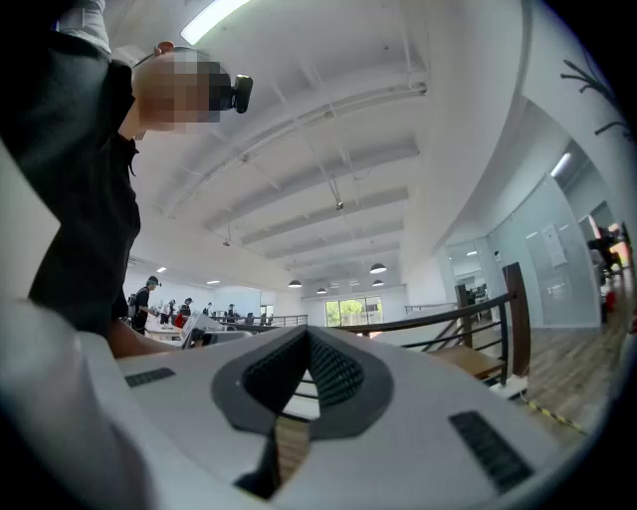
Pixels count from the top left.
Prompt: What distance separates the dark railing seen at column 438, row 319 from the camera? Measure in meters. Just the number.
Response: 1.023

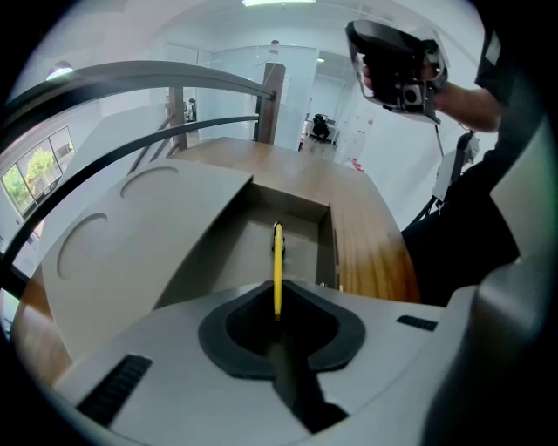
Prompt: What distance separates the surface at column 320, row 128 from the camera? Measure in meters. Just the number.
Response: 4.276

